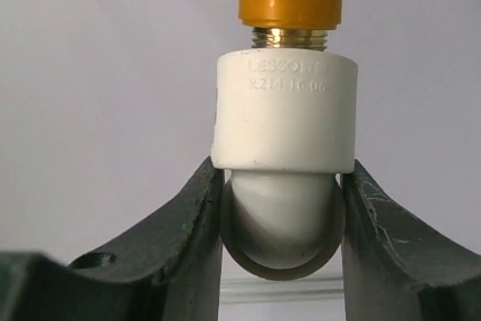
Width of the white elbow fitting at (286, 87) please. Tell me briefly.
Something like 3.5 centimetres.

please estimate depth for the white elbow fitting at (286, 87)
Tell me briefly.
The white elbow fitting at (286, 87) sits about 11.3 centimetres away.

